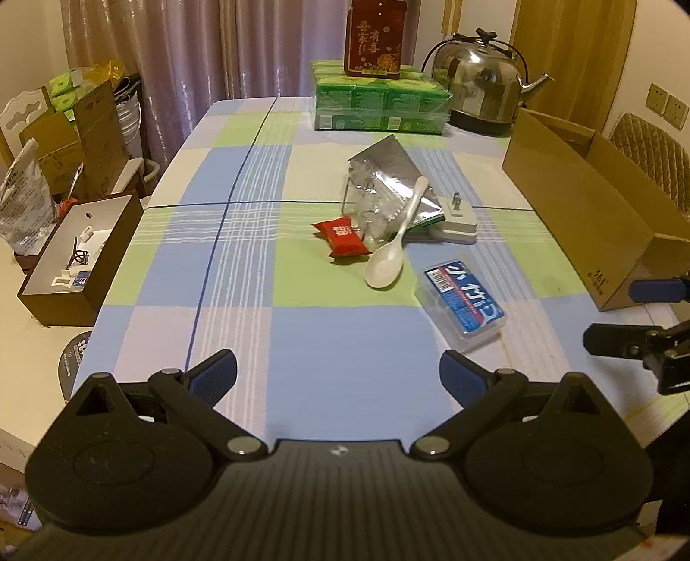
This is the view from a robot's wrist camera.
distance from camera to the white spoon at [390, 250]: 32.2 centimeters.
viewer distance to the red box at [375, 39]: 47.6 centimeters.
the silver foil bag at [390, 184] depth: 36.3 centimeters.
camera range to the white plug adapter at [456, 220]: 36.0 centimeters.
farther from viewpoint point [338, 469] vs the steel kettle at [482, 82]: The steel kettle at [482, 82].
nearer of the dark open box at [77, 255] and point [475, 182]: Point [475, 182].
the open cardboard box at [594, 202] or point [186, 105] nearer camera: The open cardboard box at [594, 202].
